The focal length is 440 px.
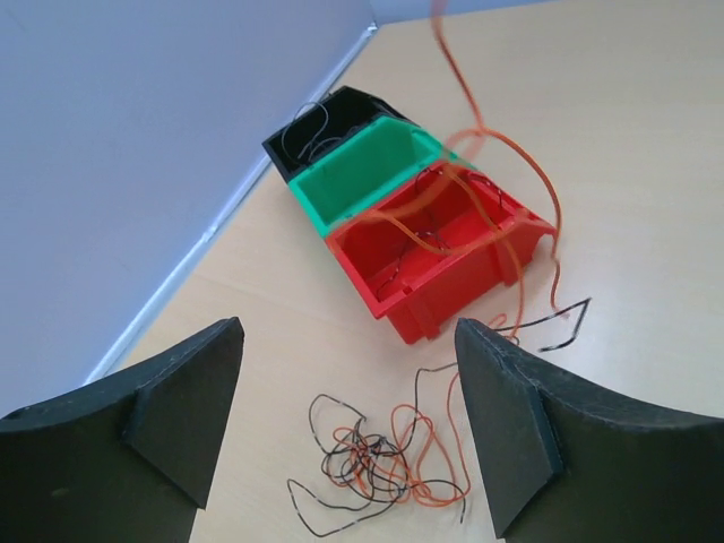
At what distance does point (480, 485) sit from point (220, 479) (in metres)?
0.245

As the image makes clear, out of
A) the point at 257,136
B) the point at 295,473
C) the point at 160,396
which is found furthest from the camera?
the point at 257,136

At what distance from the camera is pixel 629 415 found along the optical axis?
0.218ft

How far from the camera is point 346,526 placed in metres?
0.349

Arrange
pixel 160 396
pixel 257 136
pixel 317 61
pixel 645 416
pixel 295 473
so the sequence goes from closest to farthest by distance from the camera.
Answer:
pixel 645 416 < pixel 160 396 < pixel 295 473 < pixel 257 136 < pixel 317 61

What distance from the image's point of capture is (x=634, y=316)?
1.173 ft

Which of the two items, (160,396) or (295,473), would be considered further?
(295,473)

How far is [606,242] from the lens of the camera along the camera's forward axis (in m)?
0.405

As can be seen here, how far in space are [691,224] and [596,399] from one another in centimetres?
39.7

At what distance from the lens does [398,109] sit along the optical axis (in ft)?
2.188

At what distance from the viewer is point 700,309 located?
13.40 inches

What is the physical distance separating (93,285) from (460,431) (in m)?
0.495

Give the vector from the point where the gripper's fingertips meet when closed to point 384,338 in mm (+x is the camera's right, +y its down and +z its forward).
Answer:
(25, 44, 290)

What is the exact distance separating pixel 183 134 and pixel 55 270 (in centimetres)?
24.7

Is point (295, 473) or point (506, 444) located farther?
point (295, 473)

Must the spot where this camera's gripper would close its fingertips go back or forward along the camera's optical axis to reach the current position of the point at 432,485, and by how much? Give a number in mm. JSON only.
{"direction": "forward", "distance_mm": 193}

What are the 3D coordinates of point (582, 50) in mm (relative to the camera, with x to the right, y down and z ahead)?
(285, -299, 576)

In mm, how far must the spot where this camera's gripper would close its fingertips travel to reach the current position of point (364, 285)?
235

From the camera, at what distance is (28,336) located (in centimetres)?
52.5

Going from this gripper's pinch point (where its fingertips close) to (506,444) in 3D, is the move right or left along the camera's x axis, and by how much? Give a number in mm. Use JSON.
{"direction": "right", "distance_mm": 37}

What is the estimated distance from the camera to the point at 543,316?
38.8 cm

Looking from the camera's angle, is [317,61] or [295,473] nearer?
[295,473]

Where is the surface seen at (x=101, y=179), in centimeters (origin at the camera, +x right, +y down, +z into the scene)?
(-33.2, -12.4, 55.2)

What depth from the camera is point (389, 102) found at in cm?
68.8

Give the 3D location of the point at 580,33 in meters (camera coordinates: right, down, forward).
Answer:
(0.294, -0.334, 0.598)

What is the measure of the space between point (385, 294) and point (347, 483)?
18.6cm

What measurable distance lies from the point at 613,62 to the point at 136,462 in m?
0.649
